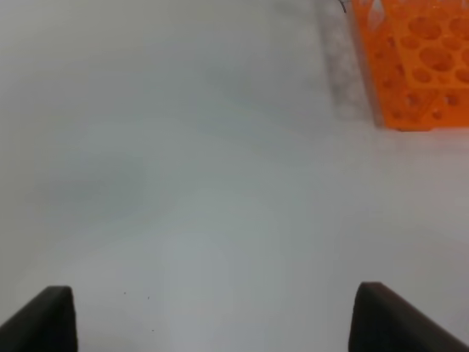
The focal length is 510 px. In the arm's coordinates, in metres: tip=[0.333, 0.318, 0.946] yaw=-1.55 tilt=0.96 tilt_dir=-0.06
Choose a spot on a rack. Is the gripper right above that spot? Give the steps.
Rack: pixel (422, 65)
Where the gripper would land: below the picture
Gap right in the picture ~ 0.189 m
Gap up in the picture ~ 0.260 m
Picture right, in the arm's axes = (cos(yaw), sin(yaw)) = (cos(-1.55), sin(-1.55)) = (0.021, -1.000)
Picture up, in the arm's axes = (-sin(yaw), cos(yaw)) = (1.000, 0.021)
Move = gap right * picture right + gap up * picture up = 0.189 * (0.021, -1.000) + 0.260 * (1.000, 0.021) = (0.264, -0.184) m
Goal = tip + move = (0.333, 0.318) + (0.264, -0.184) = (0.597, 0.134) m
Length of the move = sqrt(0.264**2 + (-0.184)**2) = 0.322 m
Lined up (within 0.02 m)? 0.322 >= 0.02, so no
